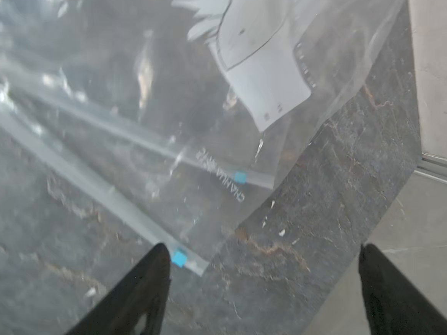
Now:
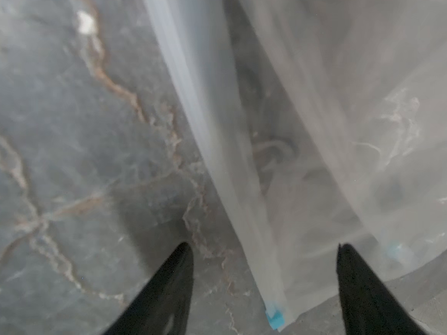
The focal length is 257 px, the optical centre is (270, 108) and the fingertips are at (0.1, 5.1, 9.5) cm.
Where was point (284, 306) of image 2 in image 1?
[183, 244]
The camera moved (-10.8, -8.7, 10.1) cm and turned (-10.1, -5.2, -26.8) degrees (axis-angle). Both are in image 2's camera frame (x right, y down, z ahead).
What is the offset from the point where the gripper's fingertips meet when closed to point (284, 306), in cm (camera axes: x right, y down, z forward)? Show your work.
Same point in image 1: (183, 244)
Lens distortion: small
With the camera's turn undone = (183, 244) rotated by (10.1, 5.2, 26.8) degrees = (175, 146)
Shift in y = 146 - 306 = -160 px
Pixels from centre = 146 - 108 = 38 px
Depth = (focal length × move down - pixels from centre × move ahead) / shift = (257 × (-8.7) - 38 × 10.1) / (-160) = (-2235.9 - 383.8) / (-160) = -2619.7 / (-160) = 16.4 cm
Right of the camera ≈ 0.9 cm
Down from the camera ≈ 11.8 cm
From the fingertips = (right, down, depth) - fingertips = (0.9, 11.8, 16.4) - (0.1, 5.1, 9.5) = (0.8, 6.7, 6.9) cm
If I closed now, would that point be between the fingertips? no
